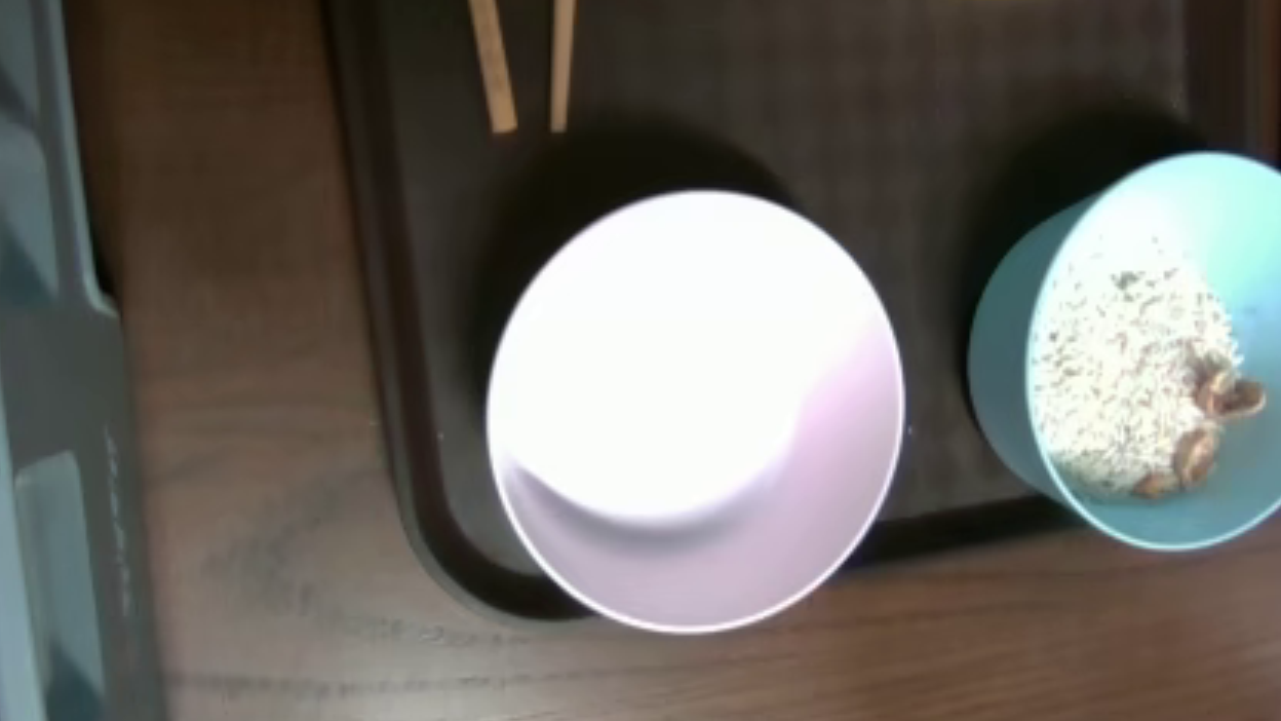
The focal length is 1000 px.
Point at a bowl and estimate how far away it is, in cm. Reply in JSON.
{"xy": [691, 420], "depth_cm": 31.4}
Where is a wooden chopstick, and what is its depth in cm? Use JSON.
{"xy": [506, 115], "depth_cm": 29.4}
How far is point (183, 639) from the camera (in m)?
0.300
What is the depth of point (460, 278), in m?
0.300
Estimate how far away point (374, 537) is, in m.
0.307
